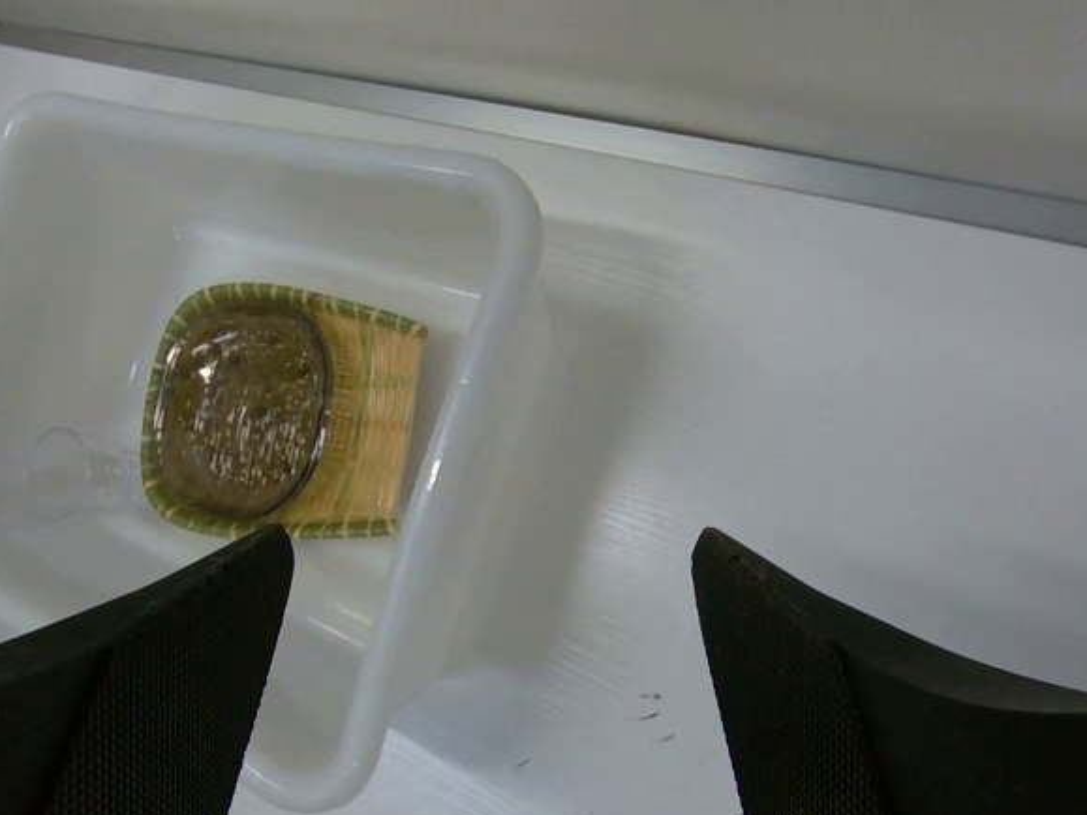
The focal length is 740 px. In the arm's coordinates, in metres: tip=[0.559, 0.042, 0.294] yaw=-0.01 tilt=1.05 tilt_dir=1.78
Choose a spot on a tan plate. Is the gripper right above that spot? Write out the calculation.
Tan plate: pixel (382, 404)
Going straight down, the gripper lands at: (690, 546)
Gap right in the picture ≈ -0.176 m
Gap up in the picture ≈ 0.085 m
Picture right, in the arm's axes = (cos(yaw), sin(yaw)) = (cos(-0.01), sin(-0.01)) = (1.000, -0.010)
Picture up, in the arm's axes = (-sin(yaw), cos(yaw)) = (0.010, 1.000)
Move = gap right × picture right + gap up × picture up = -0.176 × (1.000, -0.010) + 0.085 × (0.010, 1.000) = (-0.175, 0.087) m
Goal = tip + move = (0.559, 0.042) + (-0.175, 0.087) = (0.384, 0.129) m
Distance to move = √((-0.175)² + 0.087²) = 0.195 m
Lined up (within 0.02 m)? 0.195 ≥ 0.02, so no
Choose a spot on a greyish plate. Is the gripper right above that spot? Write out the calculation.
Greyish plate: pixel (241, 404)
Going straight down, the gripper lands at: (690, 546)
Gap right in the picture ≈ -0.281 m
Gap up in the picture ≈ 0.092 m
Picture right, in the arm's axes = (cos(yaw), sin(yaw)) = (cos(-0.01), sin(-0.01)) = (1.000, -0.010)
Picture up, in the arm's axes = (-sin(yaw), cos(yaw)) = (0.010, 1.000)
Move = gap right × picture right + gap up × picture up = -0.281 × (1.000, -0.010) + 0.092 × (0.010, 1.000) = (-0.280, 0.095) m
Goal = tip + move = (0.559, 0.042) + (-0.280, 0.095) = (0.279, 0.137) m
Distance to move = √((-0.280)² + 0.095²) = 0.296 m
Lined up (within 0.02 m)? 0.296 ≥ 0.02, so no
